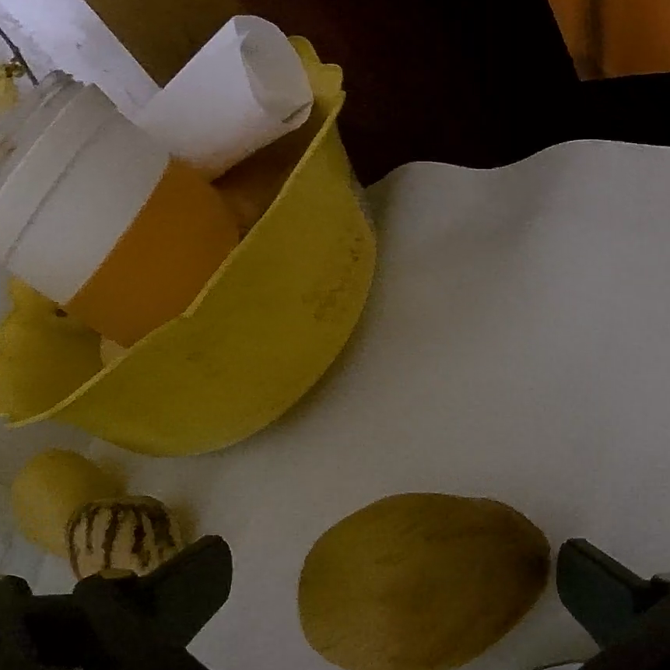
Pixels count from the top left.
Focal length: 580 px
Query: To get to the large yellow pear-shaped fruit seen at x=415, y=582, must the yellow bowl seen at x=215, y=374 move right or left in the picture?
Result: right
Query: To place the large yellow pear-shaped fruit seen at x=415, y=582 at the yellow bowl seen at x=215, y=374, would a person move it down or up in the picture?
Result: up
